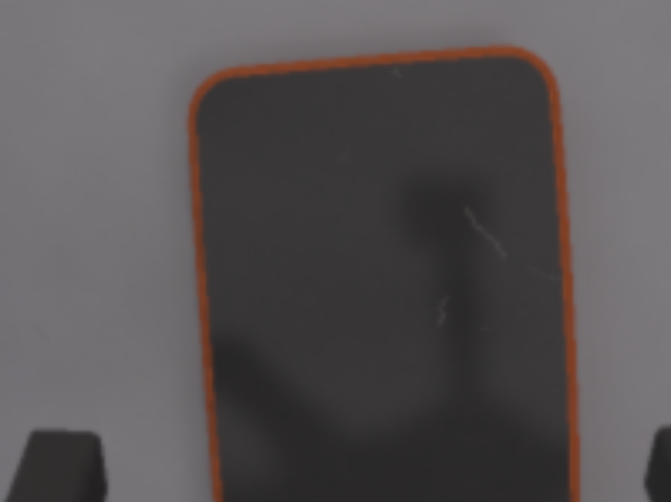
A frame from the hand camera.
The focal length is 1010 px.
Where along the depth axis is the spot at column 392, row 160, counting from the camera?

17.9 cm

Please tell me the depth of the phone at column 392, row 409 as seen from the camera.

18.1 cm

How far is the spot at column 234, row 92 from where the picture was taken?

18.2 cm

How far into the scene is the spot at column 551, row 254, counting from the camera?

17.7 cm

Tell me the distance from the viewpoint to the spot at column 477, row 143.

17.8 cm

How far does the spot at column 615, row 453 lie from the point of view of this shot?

18.5 cm

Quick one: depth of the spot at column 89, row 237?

19.4 cm

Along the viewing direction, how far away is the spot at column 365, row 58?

18.0 cm

